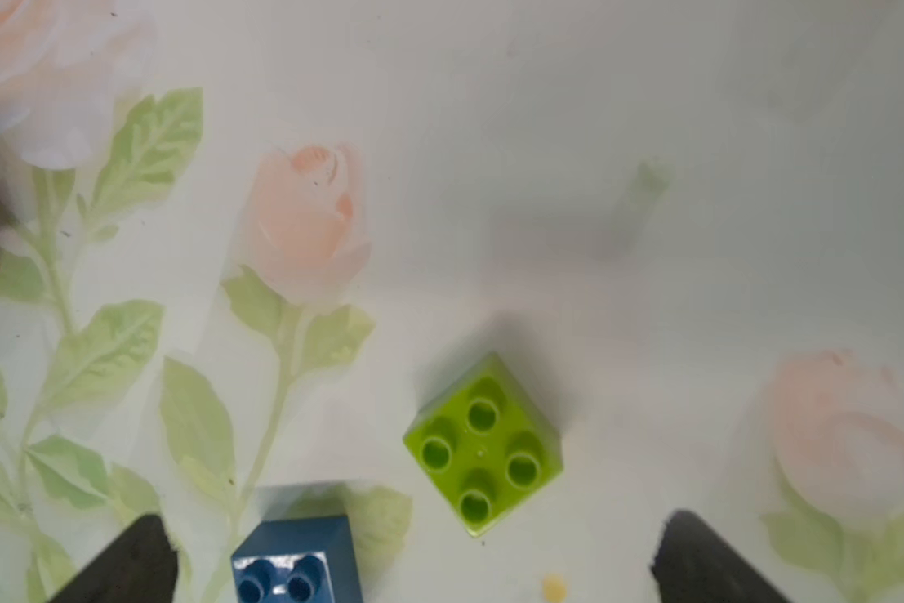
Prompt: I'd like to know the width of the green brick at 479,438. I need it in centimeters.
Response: Approximately 3.5 centimeters.

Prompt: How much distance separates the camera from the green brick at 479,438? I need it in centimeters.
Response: Approximately 15.3 centimeters.

